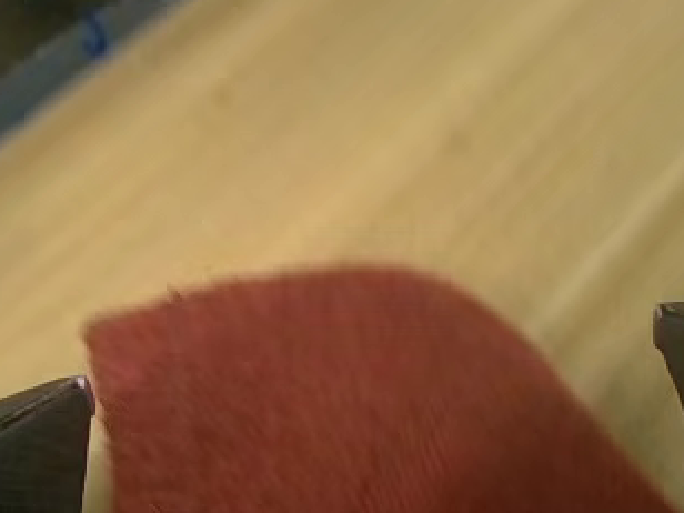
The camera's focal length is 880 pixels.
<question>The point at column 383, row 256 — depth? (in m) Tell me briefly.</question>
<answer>0.177 metres or so.</answer>
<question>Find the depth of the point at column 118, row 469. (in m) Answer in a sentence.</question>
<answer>The depth is 0.139 metres.</answer>
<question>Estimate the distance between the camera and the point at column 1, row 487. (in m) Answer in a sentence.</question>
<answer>It's roughly 0.076 metres from the lens.</answer>
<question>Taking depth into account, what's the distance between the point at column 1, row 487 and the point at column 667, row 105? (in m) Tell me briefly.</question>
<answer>Best guess: 0.167 metres.</answer>
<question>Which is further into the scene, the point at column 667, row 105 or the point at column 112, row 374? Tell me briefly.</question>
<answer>Farther: the point at column 667, row 105</answer>
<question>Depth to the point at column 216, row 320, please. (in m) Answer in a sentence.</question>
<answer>It's about 0.159 metres away.</answer>
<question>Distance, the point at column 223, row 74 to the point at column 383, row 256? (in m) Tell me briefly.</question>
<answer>Straight line: 0.067 metres.</answer>
